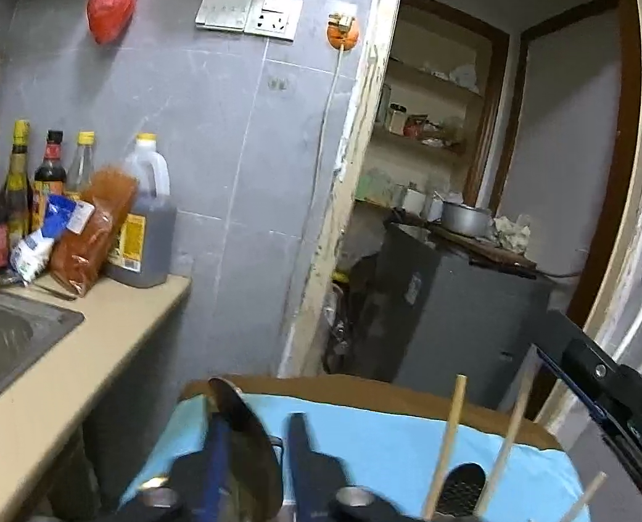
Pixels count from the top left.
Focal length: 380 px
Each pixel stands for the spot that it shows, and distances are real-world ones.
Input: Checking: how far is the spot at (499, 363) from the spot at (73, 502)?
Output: Looks like 137.2 centimeters.
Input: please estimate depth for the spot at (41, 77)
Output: The depth is 54.7 centimeters.
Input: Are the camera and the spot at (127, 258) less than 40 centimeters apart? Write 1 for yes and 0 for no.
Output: 0
